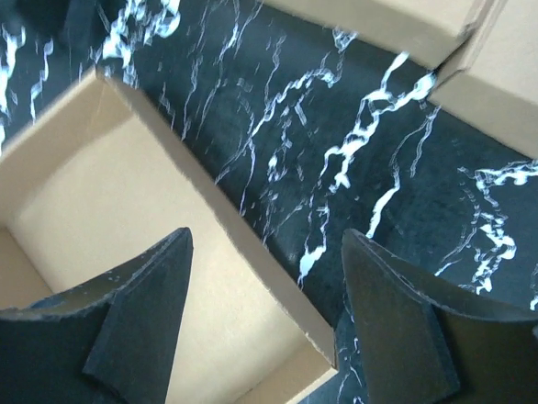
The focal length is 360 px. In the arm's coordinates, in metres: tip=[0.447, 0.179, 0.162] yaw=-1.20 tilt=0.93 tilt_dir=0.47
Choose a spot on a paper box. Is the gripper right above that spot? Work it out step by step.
Paper box: pixel (420, 9)
Going straight down, the gripper lands at: (291, 220)
Offset right in the picture ≈ 0.087 m
Offset up in the picture ≈ 0.132 m
Picture right, in the arm's axes = (cos(yaw), sin(yaw)) = (cos(-1.20), sin(-1.20)) = (0.362, -0.932)
Picture up, in the arm's axes = (-sin(yaw), cos(yaw)) = (0.932, 0.362)
Move = offset right * picture right + offset up * picture up = 0.087 * (0.362, -0.932) + 0.132 * (0.932, 0.362) = (0.155, -0.033) m
Target = tip + move = (0.447, 0.179) + (0.155, -0.033) = (0.602, 0.146) m
Length of the move = sqrt(0.155^2 + (-0.033)^2) = 0.158 m
Lined up (within 0.02 m)? 0.158 >= 0.02, so no
